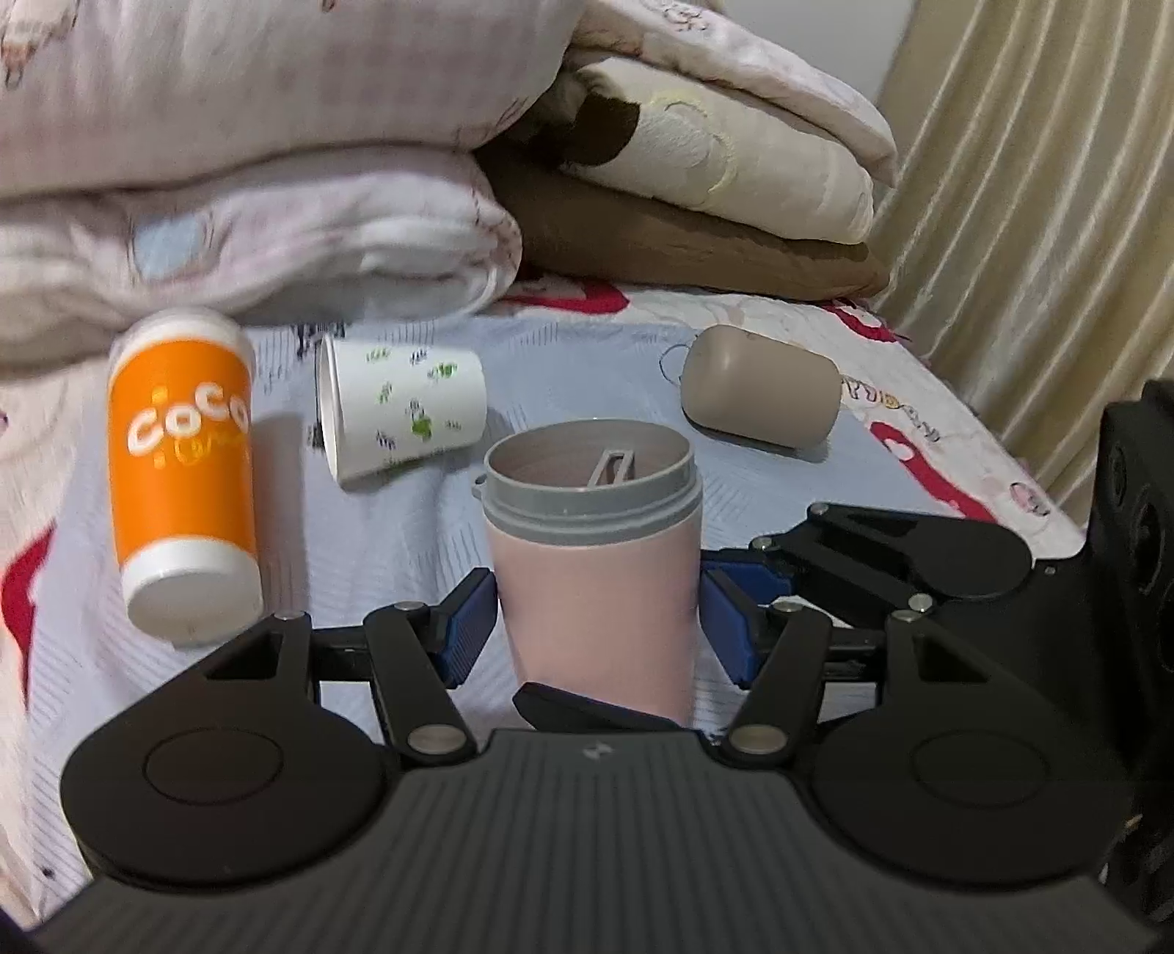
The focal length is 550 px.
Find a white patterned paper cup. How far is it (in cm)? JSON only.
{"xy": [400, 415], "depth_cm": 25.1}
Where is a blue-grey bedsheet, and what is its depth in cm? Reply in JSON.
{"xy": [381, 544], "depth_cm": 24.1}
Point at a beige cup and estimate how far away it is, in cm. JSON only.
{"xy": [759, 397], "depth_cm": 37.0}
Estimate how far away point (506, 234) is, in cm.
41.6
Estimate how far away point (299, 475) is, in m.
0.260
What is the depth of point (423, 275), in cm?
38.7
